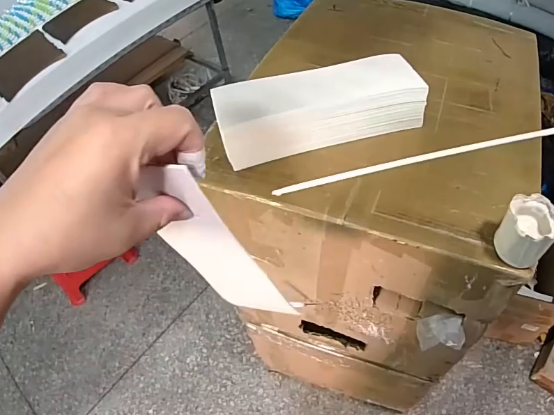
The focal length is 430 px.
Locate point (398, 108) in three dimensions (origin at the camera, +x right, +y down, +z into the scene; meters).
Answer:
(0.172, -0.144, 0.584)

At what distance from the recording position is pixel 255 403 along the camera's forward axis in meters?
1.30

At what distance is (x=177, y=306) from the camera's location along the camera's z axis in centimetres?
152.3

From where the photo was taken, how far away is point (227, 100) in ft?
1.83

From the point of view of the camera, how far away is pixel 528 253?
421mm

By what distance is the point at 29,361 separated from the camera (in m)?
1.45

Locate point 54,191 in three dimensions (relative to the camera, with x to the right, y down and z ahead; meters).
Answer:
(-0.111, -0.010, 0.193)

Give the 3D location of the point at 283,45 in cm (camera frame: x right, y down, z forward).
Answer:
(0.9, -30.9, 77.1)

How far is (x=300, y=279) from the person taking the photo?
691 millimetres

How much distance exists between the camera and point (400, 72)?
1.906ft

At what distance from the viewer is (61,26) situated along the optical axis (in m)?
1.54

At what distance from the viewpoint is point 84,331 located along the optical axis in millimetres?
1524
